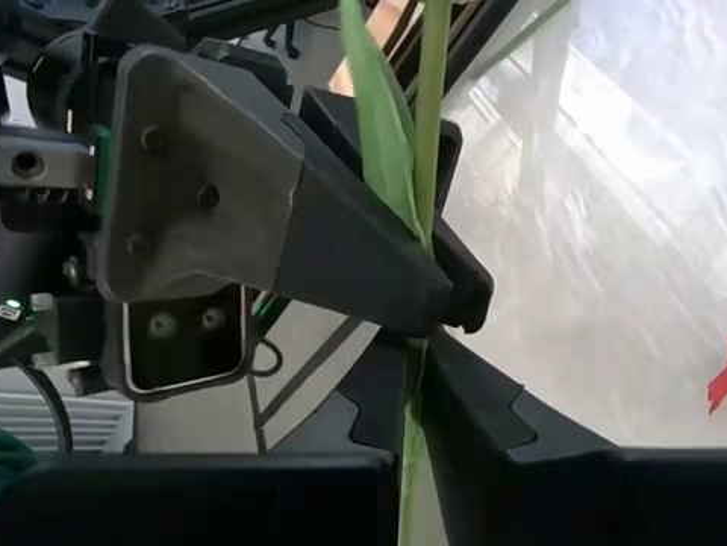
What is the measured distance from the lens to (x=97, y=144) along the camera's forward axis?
0.105 m

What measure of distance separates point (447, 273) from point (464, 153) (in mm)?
269

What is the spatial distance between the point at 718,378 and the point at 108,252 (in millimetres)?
233

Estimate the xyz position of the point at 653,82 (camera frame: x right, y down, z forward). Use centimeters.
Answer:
(15.1, -9.9, 25.2)

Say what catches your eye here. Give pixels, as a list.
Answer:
- thin green stem (432, 123)

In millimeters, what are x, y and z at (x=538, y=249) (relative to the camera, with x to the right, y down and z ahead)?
(103, -14, 289)

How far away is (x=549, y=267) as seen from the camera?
0.281 meters

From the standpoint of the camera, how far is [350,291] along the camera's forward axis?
0.092 m

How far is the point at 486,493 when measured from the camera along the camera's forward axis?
0.065 meters

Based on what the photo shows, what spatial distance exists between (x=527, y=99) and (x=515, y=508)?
30.7 centimetres

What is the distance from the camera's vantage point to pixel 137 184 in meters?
0.100

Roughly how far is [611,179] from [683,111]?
0.148 ft

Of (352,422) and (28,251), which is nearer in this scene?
(352,422)

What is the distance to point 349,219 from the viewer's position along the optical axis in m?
0.091

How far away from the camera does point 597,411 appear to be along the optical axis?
0.802 ft

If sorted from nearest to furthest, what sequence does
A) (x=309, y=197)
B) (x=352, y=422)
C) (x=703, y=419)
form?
(x=352, y=422), (x=309, y=197), (x=703, y=419)

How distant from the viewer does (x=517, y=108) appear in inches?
12.62

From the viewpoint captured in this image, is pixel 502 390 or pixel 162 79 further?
pixel 162 79
